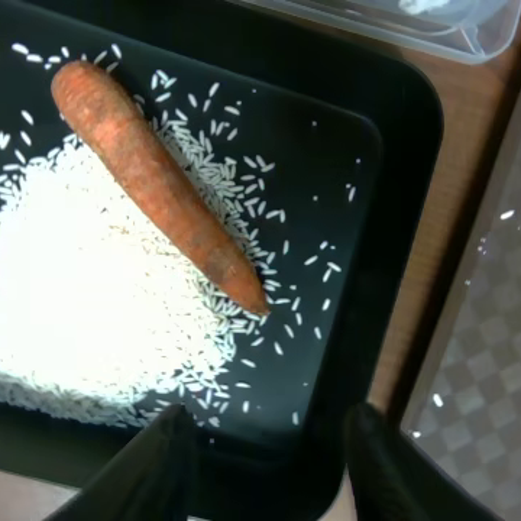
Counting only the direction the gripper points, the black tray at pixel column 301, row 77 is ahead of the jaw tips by 14.5 cm.
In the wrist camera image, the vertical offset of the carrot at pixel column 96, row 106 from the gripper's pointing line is 4.7 cm up.
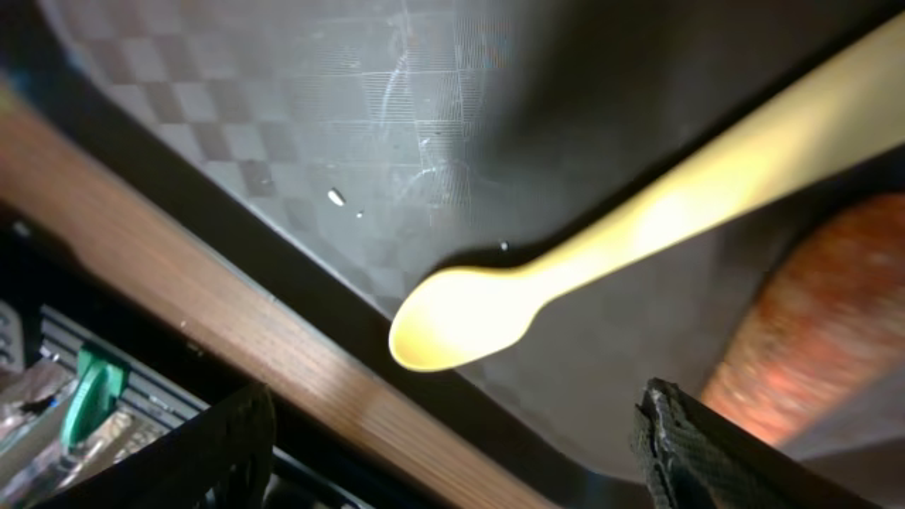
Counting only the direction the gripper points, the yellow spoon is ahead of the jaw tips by 1.7 cm.
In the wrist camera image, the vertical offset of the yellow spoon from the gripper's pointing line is 5.8 cm up.
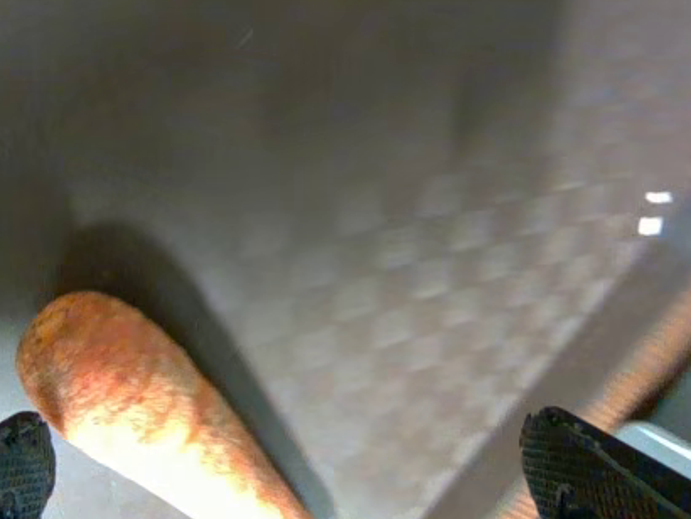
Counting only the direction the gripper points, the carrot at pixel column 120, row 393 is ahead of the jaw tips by 1.0 cm.
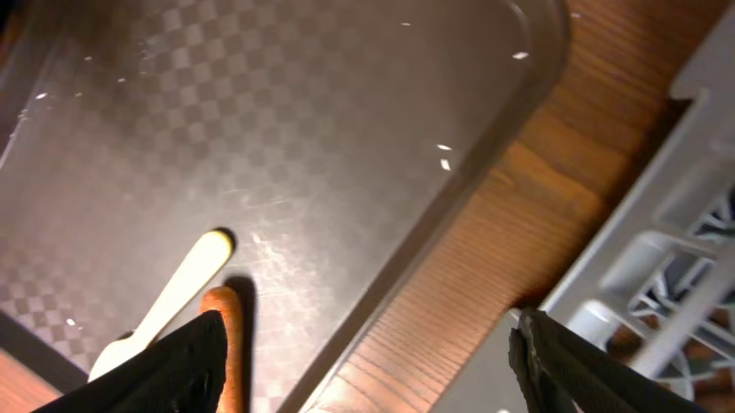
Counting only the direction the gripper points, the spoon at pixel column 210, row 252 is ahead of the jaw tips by 14.2 cm.
